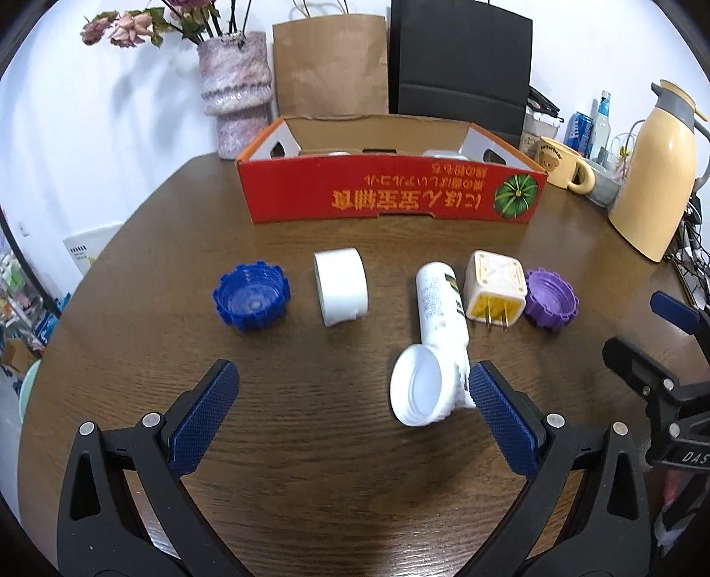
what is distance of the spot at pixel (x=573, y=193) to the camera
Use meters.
0.379

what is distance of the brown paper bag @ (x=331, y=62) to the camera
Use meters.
0.357

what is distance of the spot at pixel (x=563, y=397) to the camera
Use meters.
0.130

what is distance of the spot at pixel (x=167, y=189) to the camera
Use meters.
0.362

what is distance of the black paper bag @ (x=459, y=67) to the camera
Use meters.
0.325

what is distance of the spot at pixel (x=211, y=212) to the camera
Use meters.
0.290

